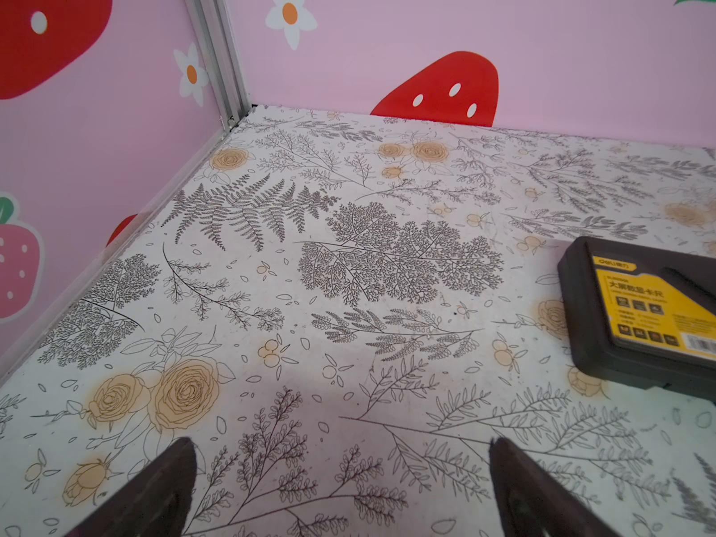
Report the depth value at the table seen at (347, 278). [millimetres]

Roughly 223 millimetres.

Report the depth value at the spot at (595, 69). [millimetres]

Roughly 342 millimetres.

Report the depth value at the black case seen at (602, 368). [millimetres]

Roughly 170 millimetres.

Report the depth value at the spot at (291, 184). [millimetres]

Roughly 297 millimetres.

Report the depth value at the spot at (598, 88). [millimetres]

Roughly 352 millimetres.

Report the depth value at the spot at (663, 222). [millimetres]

Roughly 262 millimetres.

